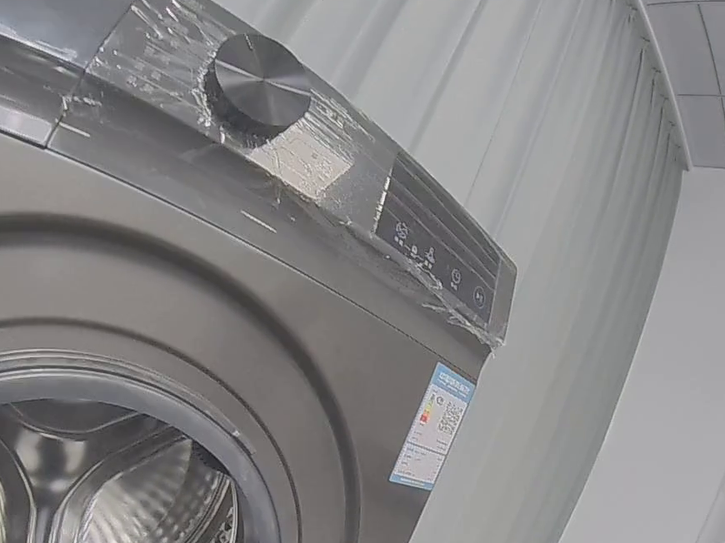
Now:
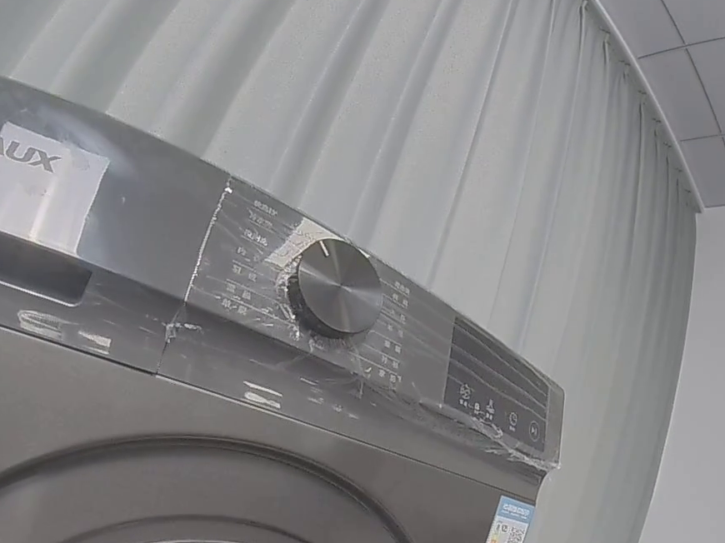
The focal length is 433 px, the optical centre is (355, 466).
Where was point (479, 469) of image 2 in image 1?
[414, 324]
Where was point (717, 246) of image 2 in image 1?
[699, 205]
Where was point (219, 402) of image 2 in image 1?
[115, 187]
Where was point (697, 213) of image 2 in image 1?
[684, 170]
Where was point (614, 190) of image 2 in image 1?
[602, 126]
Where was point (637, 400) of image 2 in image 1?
[599, 341]
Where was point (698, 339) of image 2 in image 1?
[668, 292]
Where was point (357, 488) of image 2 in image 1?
[269, 312]
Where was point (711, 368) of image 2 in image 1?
[676, 322]
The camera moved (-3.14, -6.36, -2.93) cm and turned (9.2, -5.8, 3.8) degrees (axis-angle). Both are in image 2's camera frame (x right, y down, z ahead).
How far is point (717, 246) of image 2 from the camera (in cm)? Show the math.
Match in image 1: (699, 205)
Lens distortion: too large to triangulate
Depth by eye: about 205.1 cm
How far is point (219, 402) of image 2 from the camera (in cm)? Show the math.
Match in image 1: (115, 187)
Lens distortion: too large to triangulate
Depth by eye: about 23.1 cm
